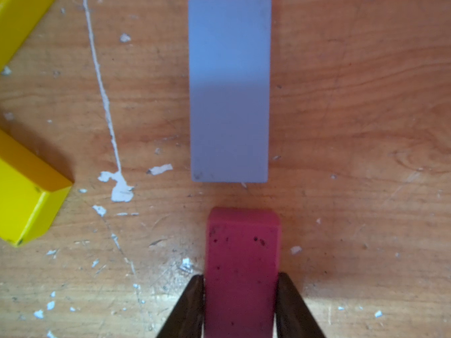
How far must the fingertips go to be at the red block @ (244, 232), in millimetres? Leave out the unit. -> 26
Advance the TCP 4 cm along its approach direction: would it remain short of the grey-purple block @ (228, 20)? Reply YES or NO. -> NO
